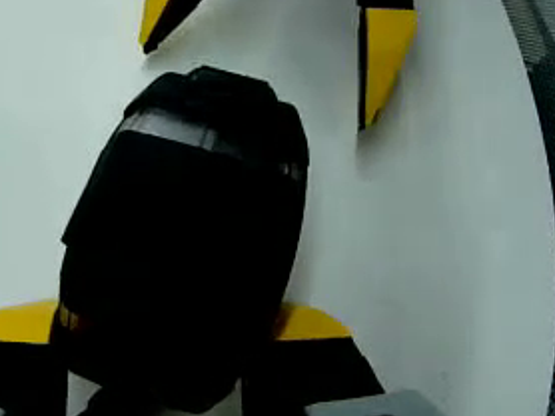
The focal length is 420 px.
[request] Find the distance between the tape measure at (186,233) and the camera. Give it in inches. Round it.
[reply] From where the picture was taken, the tape measure at (186,233) is about 3 inches away.
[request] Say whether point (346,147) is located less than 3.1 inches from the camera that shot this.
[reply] No
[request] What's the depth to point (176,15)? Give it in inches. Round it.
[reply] From where the picture was taken, point (176,15) is about 7 inches away.
